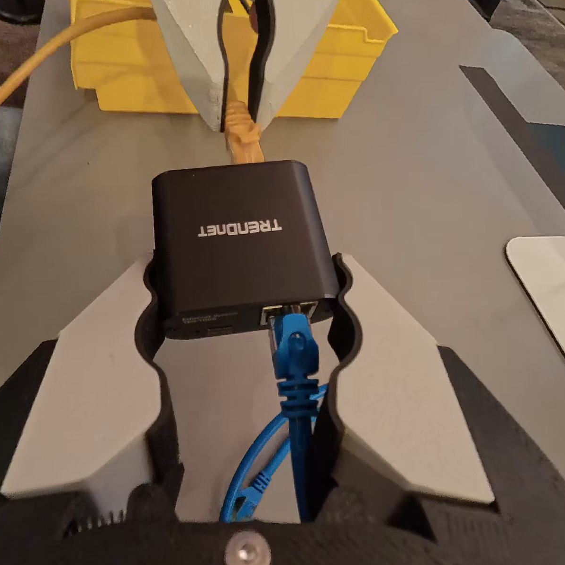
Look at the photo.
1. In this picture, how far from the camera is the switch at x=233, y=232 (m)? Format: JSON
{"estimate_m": 0.113}
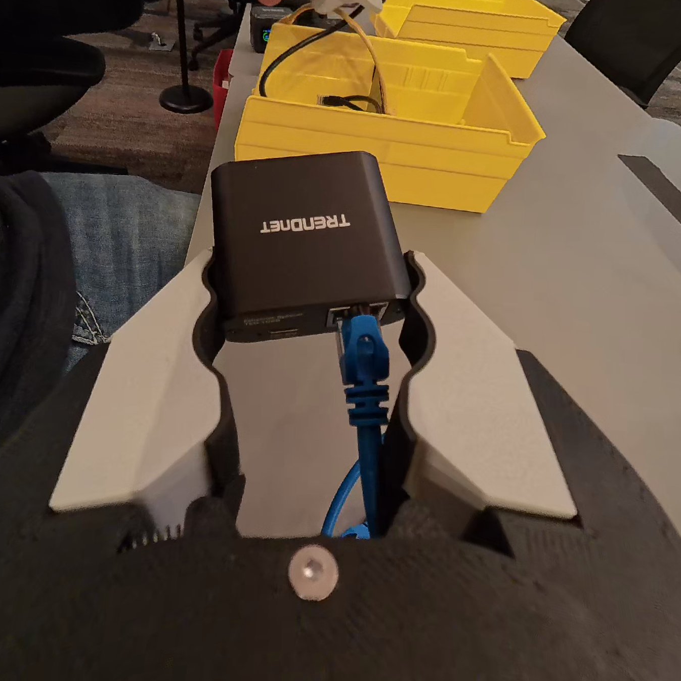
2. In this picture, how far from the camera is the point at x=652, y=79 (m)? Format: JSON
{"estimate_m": 1.000}
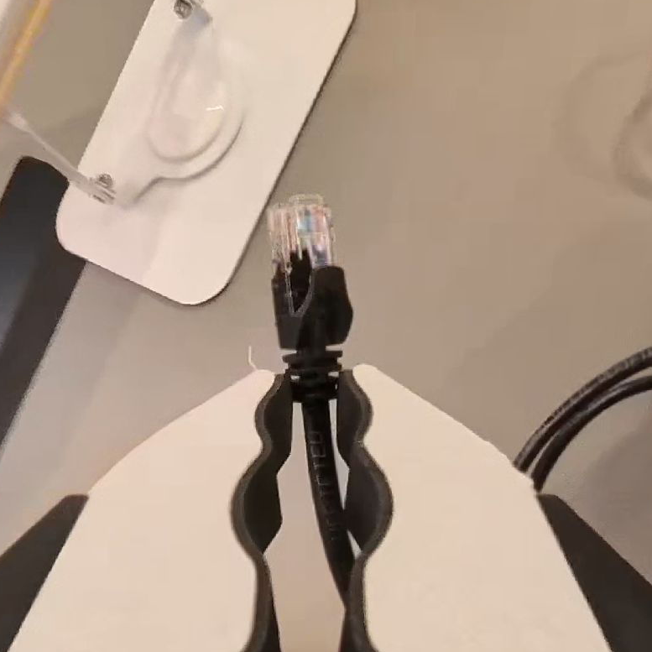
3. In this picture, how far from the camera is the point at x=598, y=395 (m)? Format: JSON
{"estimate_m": 0.310}
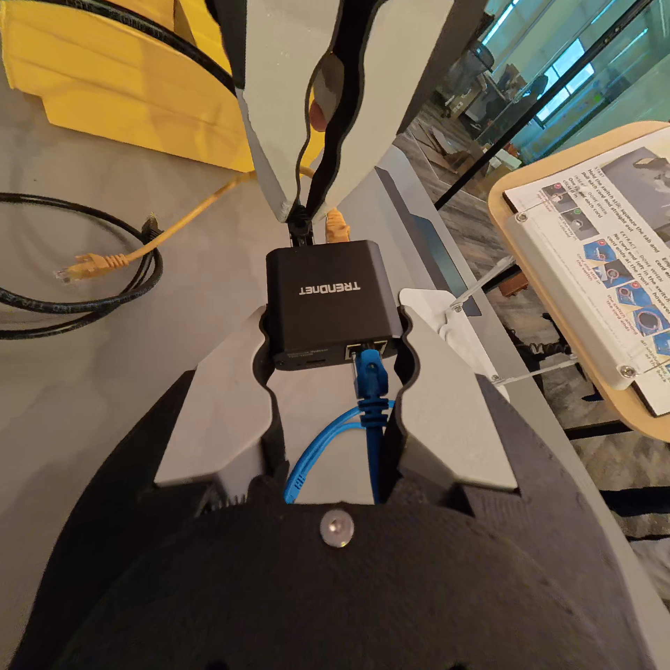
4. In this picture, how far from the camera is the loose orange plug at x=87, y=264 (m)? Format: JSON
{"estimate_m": 0.192}
